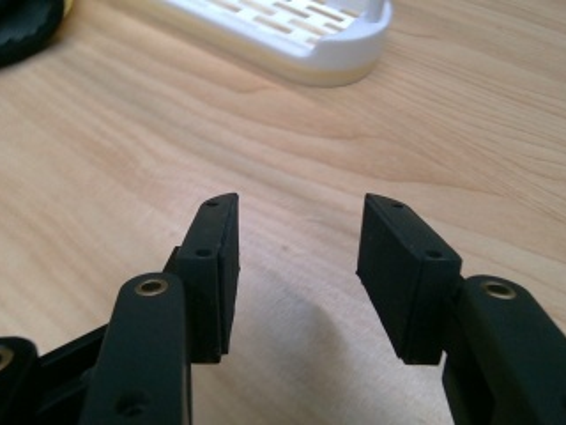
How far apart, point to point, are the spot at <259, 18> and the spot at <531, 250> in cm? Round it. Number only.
16
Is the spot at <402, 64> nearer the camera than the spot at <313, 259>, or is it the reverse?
spot at <313, 259>
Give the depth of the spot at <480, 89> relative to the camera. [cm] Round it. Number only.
20
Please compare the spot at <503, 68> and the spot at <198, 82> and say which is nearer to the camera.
spot at <198, 82>
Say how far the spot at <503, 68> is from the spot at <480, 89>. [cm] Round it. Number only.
3
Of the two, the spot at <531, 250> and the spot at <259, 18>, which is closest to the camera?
spot at <531, 250>
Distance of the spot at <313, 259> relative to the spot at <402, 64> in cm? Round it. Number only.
13
